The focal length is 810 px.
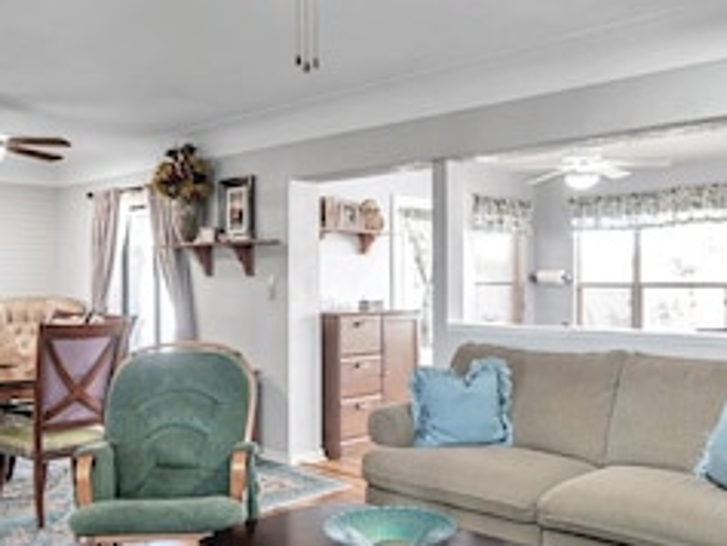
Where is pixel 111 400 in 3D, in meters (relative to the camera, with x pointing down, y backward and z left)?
(0.50, -3.22, 0.98)

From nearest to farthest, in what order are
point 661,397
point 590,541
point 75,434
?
point 590,541 < point 661,397 < point 75,434

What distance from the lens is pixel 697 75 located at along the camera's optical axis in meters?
3.63

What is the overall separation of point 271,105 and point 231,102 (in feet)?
0.88

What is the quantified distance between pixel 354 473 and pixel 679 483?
2759 mm

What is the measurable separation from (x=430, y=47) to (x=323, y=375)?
2673 millimetres

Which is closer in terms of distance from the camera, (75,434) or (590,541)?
(590,541)

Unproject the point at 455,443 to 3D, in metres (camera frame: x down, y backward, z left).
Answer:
(0.83, -3.92, -0.45)

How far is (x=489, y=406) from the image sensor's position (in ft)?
13.0

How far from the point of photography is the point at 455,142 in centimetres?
464

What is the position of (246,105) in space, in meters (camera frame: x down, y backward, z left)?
(-1.12, -5.51, 0.77)

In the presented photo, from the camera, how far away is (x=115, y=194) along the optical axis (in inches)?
302

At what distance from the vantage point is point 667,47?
3.71 metres

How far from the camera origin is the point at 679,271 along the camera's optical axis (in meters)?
7.68

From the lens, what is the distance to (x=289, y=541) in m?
2.54

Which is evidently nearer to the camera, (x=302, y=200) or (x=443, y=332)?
(x=443, y=332)

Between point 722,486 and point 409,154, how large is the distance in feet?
8.63

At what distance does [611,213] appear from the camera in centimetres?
792

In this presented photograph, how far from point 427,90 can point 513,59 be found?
63 centimetres

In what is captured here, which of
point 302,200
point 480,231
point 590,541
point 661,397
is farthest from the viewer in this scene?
point 480,231

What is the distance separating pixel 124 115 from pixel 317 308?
192 cm

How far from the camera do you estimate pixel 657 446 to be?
11.4ft
